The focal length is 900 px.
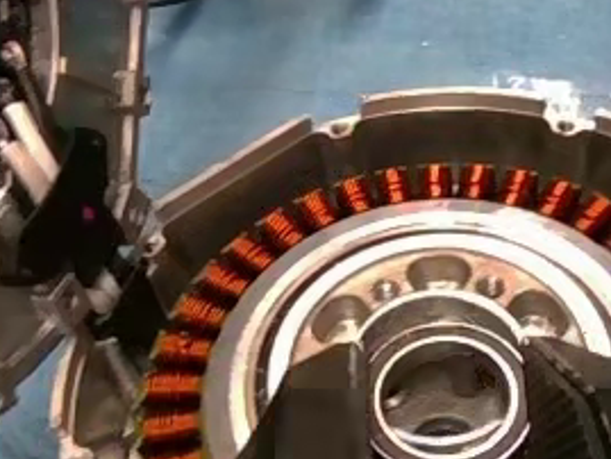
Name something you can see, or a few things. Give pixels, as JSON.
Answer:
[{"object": "small metal ring", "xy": [439, 405]}]

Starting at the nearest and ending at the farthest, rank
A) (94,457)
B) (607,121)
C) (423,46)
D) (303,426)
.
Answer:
(303,426), (94,457), (607,121), (423,46)

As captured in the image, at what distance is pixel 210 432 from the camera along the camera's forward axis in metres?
0.110

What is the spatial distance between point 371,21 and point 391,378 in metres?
0.124

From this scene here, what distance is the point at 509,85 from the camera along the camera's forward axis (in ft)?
0.625

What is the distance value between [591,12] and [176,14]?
0.100m

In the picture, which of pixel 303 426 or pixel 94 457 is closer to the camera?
pixel 303 426

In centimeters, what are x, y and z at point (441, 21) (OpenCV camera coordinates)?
(3.2, -4.8, 21.0)

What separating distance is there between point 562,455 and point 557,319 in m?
0.032

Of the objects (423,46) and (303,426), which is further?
(423,46)

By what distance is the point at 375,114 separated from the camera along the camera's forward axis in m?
0.139

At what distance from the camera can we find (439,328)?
0.113 meters

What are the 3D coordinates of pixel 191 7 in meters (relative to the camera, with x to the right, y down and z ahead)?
(-0.028, -0.055, 0.229)

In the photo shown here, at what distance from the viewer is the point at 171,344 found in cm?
12.1

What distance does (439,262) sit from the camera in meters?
0.122

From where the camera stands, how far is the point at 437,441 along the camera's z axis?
0.327ft

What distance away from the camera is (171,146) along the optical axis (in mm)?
194
